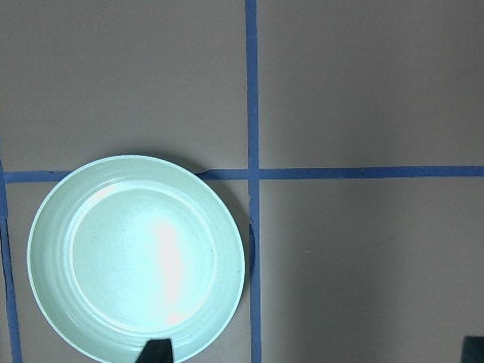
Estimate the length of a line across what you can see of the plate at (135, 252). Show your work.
Real span ≈ 19.5 cm
Edges: (28, 271), (242, 249)
Span in pixels = √((242 − 28)² + (271 − 249)²) = 215 px
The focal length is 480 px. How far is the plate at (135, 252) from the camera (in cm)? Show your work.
Distance = focal length × real span ÷ span in pixels = 480 × 19.5 ÷ 215 = 43.5 cm
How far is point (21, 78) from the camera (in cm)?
42.8
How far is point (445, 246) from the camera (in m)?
0.45
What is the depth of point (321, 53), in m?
0.42
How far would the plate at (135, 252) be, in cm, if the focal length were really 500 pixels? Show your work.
Distance = focal length × real span ÷ span in pixels = 500 × 19.5 ÷ 215 = 45.3 cm
